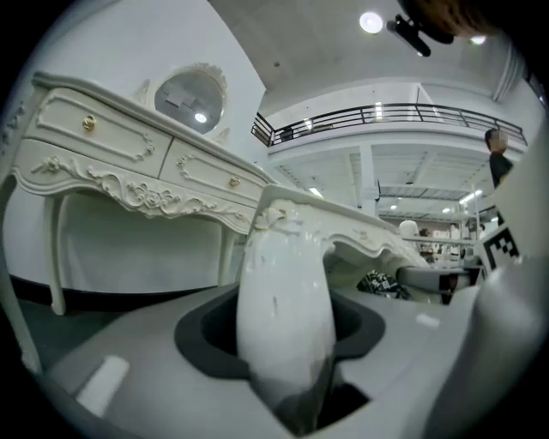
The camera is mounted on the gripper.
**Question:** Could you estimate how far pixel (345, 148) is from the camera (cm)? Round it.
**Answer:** Along the camera's viewing axis, pixel (345, 148) is 222 centimetres out.

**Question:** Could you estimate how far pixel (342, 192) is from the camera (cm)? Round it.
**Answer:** Along the camera's viewing axis, pixel (342, 192) is 458 centimetres out.

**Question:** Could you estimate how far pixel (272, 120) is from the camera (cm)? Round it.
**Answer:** Along the camera's viewing axis, pixel (272, 120) is 402 centimetres out.

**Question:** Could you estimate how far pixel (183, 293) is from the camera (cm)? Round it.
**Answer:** Along the camera's viewing axis, pixel (183, 293) is 59 centimetres out.

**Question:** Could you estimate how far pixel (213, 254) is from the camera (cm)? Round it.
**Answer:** Along the camera's viewing axis, pixel (213, 254) is 76 centimetres out.

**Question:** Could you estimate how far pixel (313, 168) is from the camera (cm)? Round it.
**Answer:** Along the camera's viewing axis, pixel (313, 168) is 353 centimetres out.

